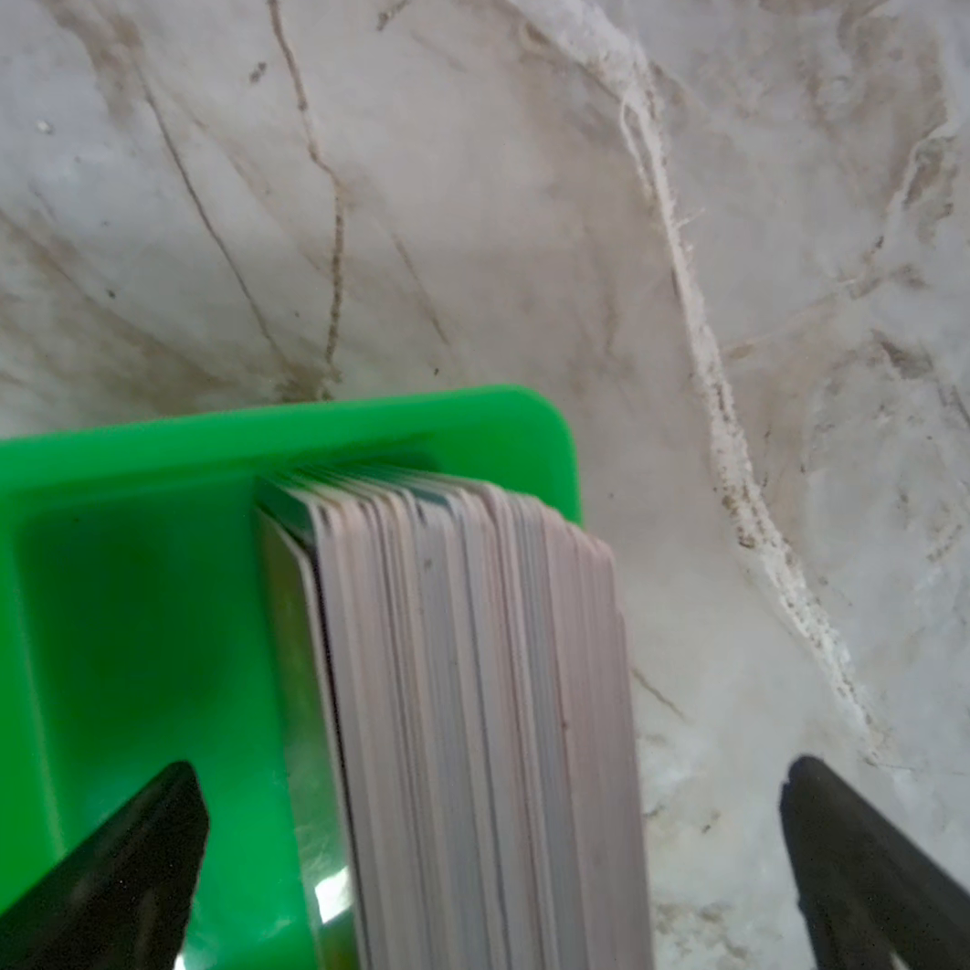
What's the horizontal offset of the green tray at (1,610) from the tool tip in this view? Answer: 8.2 cm left
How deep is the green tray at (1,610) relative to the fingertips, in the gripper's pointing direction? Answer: 1.6 cm
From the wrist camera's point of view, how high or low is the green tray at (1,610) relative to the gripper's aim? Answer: 2.0 cm up
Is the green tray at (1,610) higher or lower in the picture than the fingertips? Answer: higher
